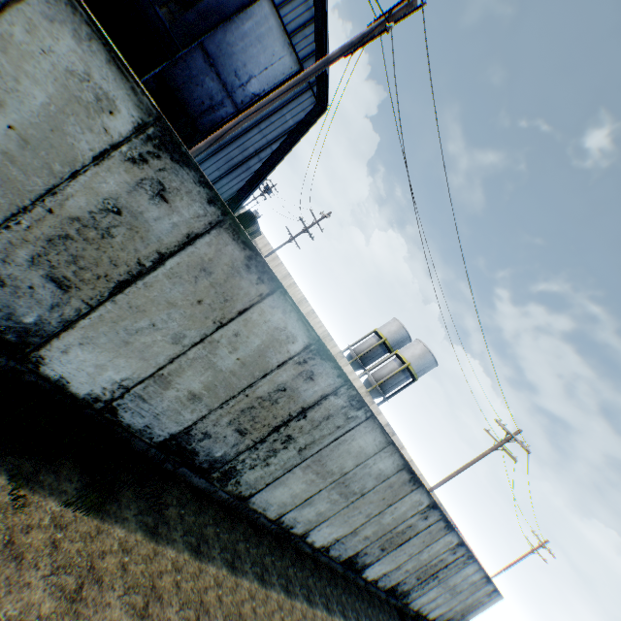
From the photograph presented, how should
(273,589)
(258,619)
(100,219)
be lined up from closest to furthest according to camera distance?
(100,219) < (258,619) < (273,589)

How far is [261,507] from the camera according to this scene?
693cm

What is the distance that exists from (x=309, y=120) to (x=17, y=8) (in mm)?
19316

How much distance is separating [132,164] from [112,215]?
641 mm

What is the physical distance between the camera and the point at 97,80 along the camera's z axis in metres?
3.08

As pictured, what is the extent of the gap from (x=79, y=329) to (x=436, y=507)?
1037 centimetres

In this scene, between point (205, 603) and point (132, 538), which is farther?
point (205, 603)

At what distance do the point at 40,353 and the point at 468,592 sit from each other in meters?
19.1

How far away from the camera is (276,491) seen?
22.3 feet

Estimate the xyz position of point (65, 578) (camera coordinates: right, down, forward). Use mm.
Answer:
(-2746, 3007, 3480)

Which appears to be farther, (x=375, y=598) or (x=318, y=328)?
(x=318, y=328)

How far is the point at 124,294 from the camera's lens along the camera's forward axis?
406cm

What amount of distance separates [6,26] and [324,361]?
531 cm

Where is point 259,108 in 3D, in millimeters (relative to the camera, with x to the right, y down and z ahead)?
(-1191, -4731, 7262)

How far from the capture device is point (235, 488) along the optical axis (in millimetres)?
6383

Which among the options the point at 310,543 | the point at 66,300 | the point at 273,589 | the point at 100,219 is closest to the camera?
the point at 100,219

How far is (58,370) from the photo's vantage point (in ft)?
14.0

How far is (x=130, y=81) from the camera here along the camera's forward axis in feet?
10.3

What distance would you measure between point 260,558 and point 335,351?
97.2 feet

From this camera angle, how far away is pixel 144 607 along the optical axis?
4.03 m

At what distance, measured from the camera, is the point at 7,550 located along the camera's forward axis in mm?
3189

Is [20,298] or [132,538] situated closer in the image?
[20,298]

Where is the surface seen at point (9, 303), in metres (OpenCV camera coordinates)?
(-3.62, -0.09, 3.73)
